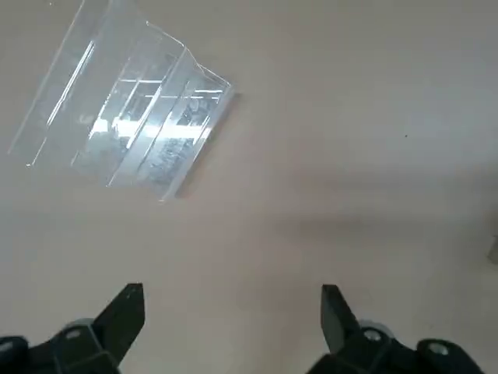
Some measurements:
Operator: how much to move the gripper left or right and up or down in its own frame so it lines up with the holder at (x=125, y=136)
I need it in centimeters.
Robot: It's 18.8 cm left and 9.5 cm up.
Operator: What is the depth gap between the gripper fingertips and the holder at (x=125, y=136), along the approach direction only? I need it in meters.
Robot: It's 0.316 m.
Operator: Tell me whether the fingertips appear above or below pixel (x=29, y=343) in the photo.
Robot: The fingertips appear above pixel (x=29, y=343) in the photo.
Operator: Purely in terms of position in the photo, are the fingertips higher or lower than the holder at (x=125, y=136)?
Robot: The fingertips are lower in the photo.
